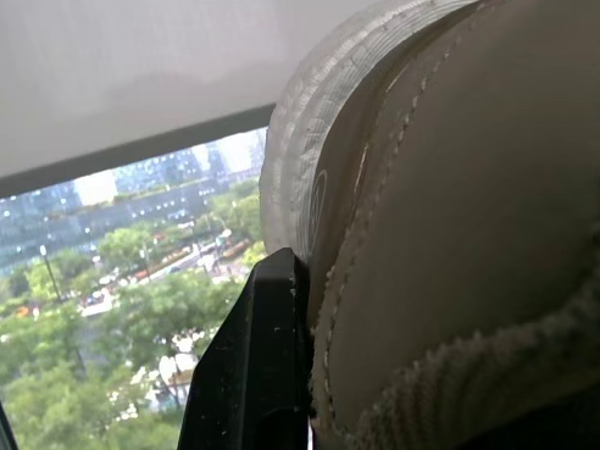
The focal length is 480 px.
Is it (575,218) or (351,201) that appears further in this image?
(351,201)

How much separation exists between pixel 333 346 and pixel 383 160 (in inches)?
1.00

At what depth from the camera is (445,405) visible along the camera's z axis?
5.5 centimetres

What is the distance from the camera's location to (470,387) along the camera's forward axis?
0.054 metres

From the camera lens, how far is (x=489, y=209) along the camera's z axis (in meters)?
0.053

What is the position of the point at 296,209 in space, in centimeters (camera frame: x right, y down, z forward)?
(-0.1, -0.3, 10.7)

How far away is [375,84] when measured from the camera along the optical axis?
8.5 cm

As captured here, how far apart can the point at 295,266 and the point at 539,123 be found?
0.049 meters

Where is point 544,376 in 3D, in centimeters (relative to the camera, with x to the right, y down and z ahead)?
(2.5, 1.6, 5.0)

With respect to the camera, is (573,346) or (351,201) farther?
(351,201)

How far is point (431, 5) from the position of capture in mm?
114

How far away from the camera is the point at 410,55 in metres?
0.077

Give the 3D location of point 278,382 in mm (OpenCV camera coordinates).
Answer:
(-3, 20, 63)

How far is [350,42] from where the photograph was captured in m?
0.115

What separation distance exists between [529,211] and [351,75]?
2.65 inches

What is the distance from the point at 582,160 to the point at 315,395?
4.2cm

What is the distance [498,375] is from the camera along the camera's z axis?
0.052 m

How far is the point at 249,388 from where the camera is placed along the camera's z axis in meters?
0.062

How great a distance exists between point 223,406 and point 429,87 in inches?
1.95
